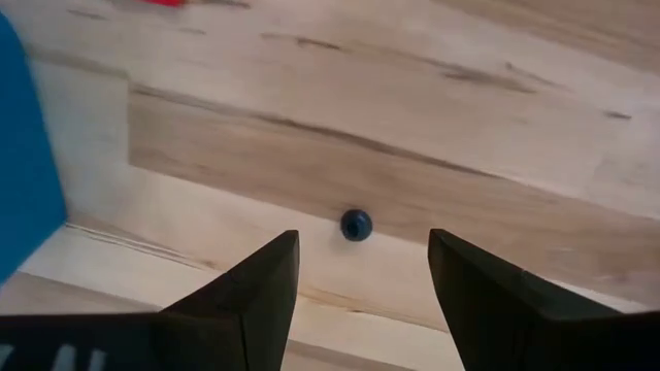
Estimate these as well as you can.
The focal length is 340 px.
how far forward along the gripper's axis is the small blue berry relative to the finger tips
In centimetres, please.
=> 4.4 centimetres.
Is the small blue berry within 3 centimetres of the gripper's line of approach?
=> Yes.
